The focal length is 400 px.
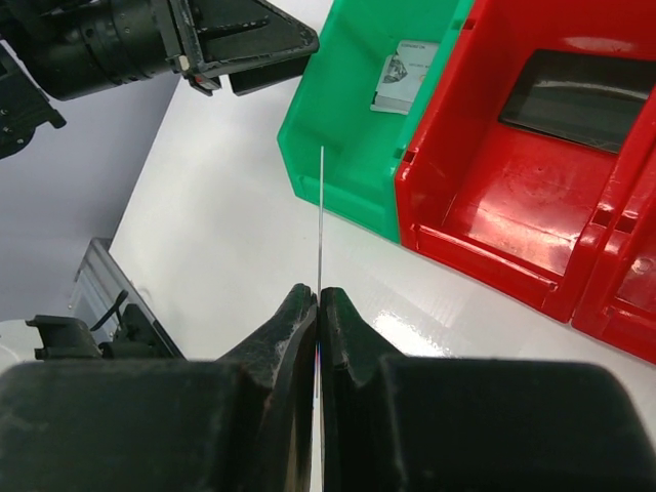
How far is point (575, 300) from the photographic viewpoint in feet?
0.707

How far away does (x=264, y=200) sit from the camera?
0.429m

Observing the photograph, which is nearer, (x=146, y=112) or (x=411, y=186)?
(x=411, y=186)

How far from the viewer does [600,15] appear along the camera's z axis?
0.243 meters

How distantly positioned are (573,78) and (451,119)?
0.088 m

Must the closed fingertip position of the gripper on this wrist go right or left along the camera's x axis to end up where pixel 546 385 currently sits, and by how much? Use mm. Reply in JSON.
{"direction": "right", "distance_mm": 20}

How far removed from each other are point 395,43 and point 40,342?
44.1 cm

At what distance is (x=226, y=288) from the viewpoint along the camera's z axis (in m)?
0.447

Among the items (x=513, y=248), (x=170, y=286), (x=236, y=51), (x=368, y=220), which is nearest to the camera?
(x=236, y=51)

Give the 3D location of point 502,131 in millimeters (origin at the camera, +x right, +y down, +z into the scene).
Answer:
(128, -82, 294)

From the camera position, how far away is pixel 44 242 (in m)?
0.625

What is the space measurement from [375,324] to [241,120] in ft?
0.951

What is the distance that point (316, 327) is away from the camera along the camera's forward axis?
10.8cm

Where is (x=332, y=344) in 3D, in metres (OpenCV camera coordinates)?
(0.001, 0.022, 0.089)

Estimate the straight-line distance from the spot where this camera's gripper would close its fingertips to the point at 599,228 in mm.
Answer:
141

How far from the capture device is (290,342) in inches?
3.48

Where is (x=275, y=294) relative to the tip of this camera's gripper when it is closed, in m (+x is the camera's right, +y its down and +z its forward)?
(-0.050, 0.031, 0.253)

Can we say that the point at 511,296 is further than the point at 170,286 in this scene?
No

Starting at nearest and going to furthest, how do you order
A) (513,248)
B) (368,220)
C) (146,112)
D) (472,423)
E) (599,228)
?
(472,423) < (599,228) < (513,248) < (368,220) < (146,112)

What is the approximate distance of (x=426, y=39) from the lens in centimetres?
33.5

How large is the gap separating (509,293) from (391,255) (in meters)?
0.106

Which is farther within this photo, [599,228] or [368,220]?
[368,220]

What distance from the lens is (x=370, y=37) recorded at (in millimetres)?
335

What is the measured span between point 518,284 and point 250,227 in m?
0.282

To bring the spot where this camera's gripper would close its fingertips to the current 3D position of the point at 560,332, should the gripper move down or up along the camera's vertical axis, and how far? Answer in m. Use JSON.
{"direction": "down", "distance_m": 0.038}

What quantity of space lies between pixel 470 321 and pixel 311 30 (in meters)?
0.226

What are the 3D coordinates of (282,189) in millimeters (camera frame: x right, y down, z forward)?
(-47, -57, 417)
